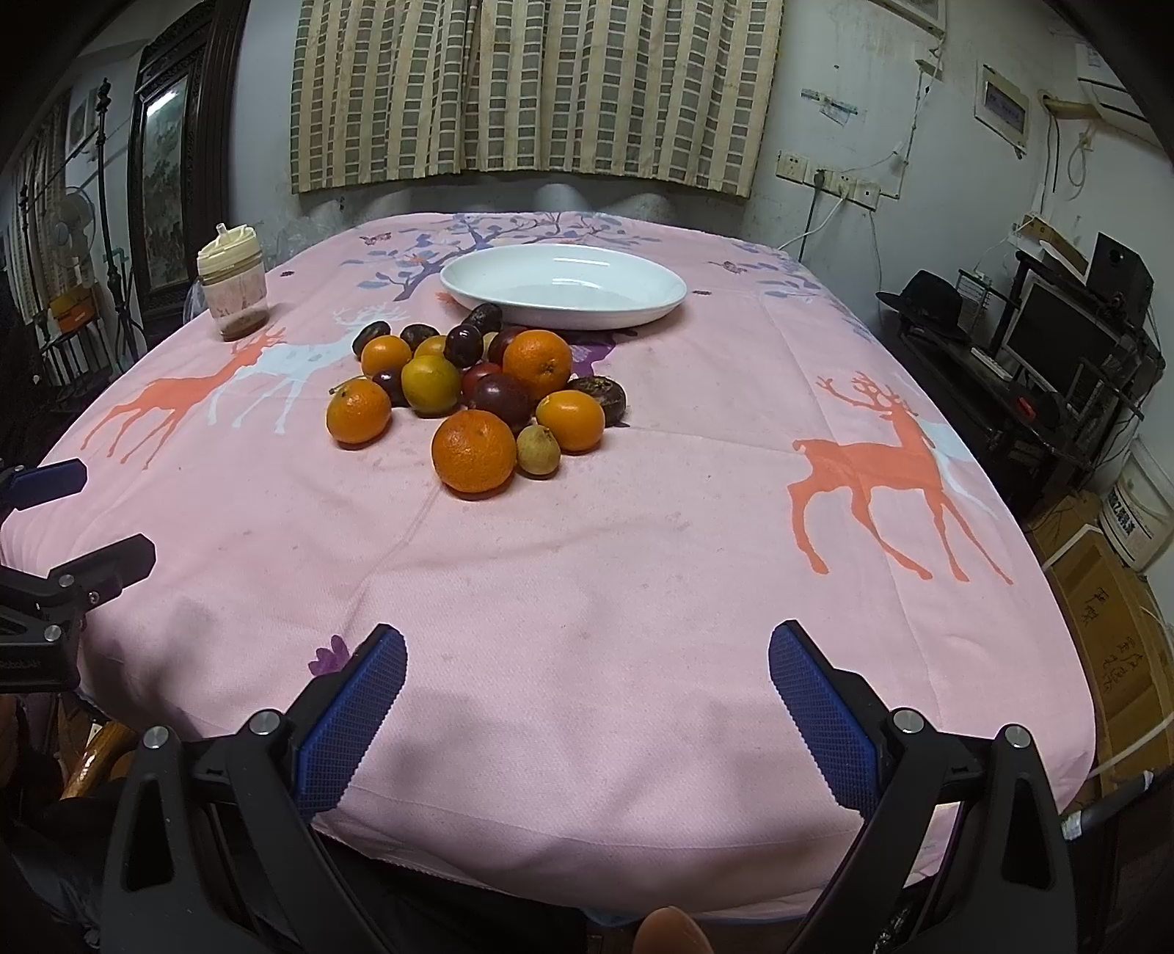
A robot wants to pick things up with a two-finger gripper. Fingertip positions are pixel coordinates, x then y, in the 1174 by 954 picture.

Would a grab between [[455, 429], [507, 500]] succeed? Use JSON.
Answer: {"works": true}

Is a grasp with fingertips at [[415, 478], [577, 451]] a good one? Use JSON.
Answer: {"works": true}

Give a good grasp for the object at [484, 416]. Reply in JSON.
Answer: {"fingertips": [[427, 434], [553, 490]]}

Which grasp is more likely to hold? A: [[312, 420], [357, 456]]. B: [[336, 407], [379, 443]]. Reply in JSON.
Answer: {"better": "B", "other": "slips"}

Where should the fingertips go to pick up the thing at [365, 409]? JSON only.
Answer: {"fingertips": [[324, 412], [398, 436]]}

